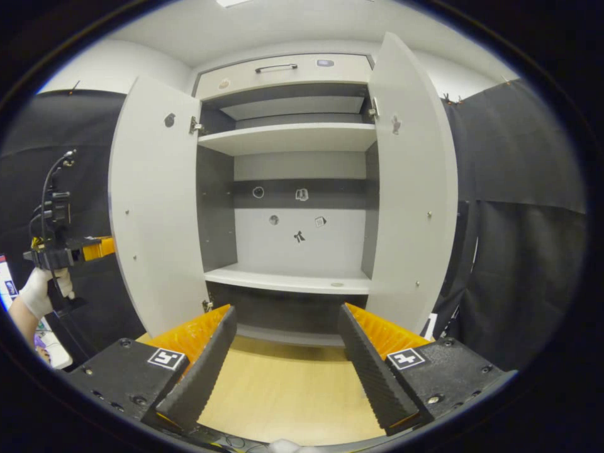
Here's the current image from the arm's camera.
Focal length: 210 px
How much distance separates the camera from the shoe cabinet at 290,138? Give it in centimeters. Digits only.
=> 41.6
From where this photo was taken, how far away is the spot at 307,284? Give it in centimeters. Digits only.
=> 42.8
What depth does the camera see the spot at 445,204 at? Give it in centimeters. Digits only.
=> 14.3
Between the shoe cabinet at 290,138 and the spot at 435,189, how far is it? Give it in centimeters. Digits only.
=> 35.0
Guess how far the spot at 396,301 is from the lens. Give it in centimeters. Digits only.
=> 24.5
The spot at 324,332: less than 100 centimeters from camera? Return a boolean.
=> true
